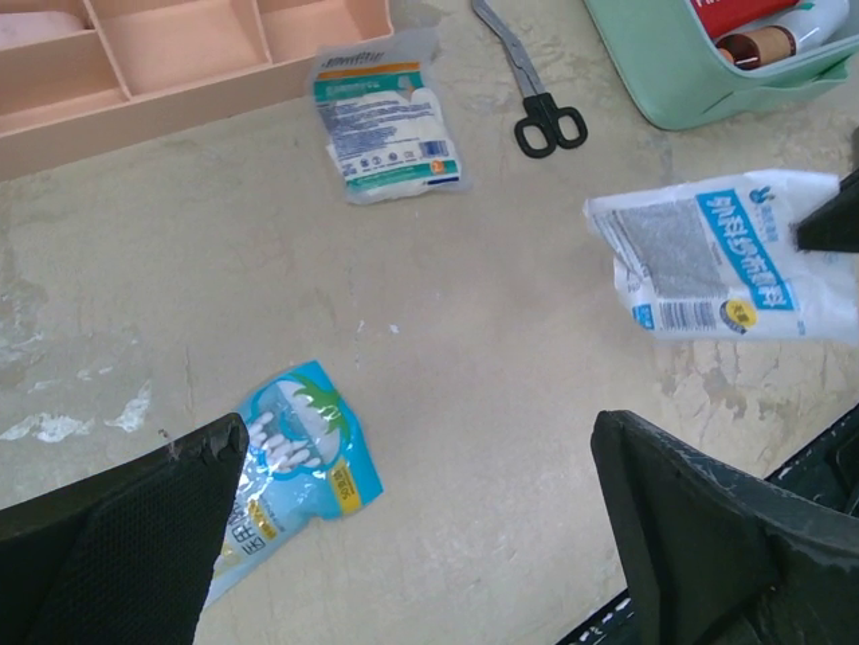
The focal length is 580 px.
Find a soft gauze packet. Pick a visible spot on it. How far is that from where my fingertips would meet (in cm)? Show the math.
Where the fingertips would meet: pixel (430, 426), depth ≈ 14.8 cm
Soft gauze packet: pixel (388, 121), depth ≈ 38.6 cm
Forward = object depth − fingertip depth = 38.6 − 14.8 = 23.8 cm
Right of the fingertips ≈ -4.1 cm
Down from the fingertips ≈ -16.3 cm
Total distance = √(forward² + right² + down²) = √(23.8² + (-4.1)² + (-16.3)²) = 29.1 cm
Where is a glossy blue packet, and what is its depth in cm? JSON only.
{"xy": [293, 464], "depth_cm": 32.0}
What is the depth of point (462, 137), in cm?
41.7
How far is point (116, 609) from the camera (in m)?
0.092
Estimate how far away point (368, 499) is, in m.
0.344
